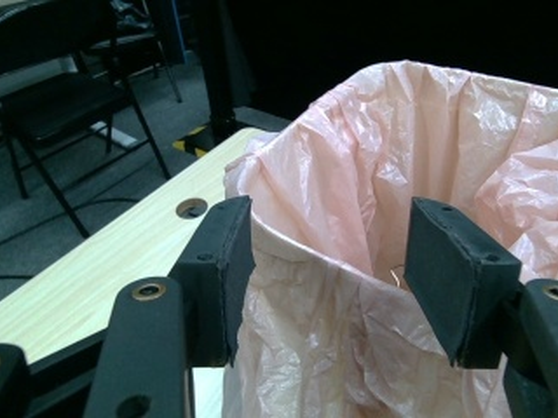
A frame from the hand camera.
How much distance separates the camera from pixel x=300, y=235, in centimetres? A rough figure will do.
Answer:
Approximately 17 cm.
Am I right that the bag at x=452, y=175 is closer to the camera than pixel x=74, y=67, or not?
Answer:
Yes.
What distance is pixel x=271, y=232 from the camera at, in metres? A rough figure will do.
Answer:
Approximately 0.12 m.
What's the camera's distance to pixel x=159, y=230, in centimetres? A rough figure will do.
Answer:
Approximately 57 cm.
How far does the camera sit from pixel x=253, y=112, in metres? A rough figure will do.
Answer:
Approximately 1.86 m.
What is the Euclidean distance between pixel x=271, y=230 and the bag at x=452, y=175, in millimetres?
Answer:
Approximately 164 mm.
